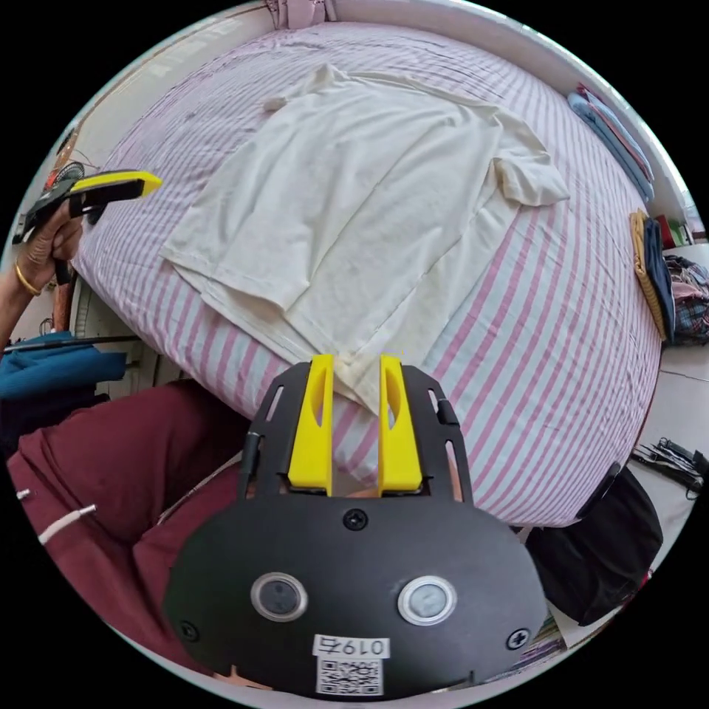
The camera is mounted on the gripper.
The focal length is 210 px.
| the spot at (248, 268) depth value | 21 cm |
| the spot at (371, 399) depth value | 22 cm |
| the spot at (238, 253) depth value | 21 cm |
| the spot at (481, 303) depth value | 21 cm |
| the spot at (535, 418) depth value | 22 cm |
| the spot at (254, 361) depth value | 22 cm |
